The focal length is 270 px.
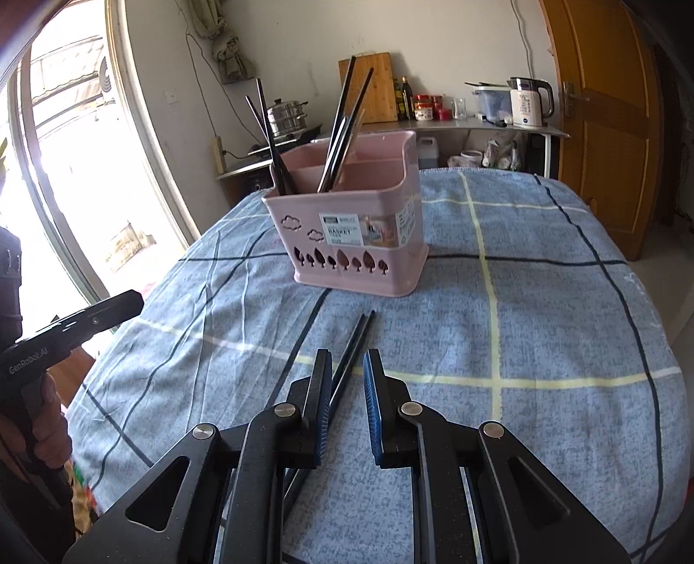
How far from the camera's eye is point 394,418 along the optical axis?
0.075 metres

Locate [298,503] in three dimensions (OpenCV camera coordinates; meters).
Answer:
(-0.030, 0.137, 0.131)

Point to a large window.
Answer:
[65,174]

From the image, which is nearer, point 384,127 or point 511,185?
point 511,185

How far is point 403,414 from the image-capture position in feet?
0.248

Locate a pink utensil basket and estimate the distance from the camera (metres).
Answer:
(360,243), 0.237 metres

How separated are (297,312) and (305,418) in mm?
196

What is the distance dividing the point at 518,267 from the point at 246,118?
183.1cm

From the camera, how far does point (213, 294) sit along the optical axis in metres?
0.332

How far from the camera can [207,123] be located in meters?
1.162

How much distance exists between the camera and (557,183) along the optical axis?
36.4 centimetres

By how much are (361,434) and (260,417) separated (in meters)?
0.114

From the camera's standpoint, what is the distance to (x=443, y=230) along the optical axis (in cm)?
31.5

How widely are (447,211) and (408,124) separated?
40.13 inches

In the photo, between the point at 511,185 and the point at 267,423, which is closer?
the point at 267,423

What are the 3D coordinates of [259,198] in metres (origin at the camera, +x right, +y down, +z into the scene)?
(-0.213, -0.229, 0.609)

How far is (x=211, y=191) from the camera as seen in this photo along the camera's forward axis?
4.309 feet

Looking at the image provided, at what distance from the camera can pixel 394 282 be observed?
0.825 feet
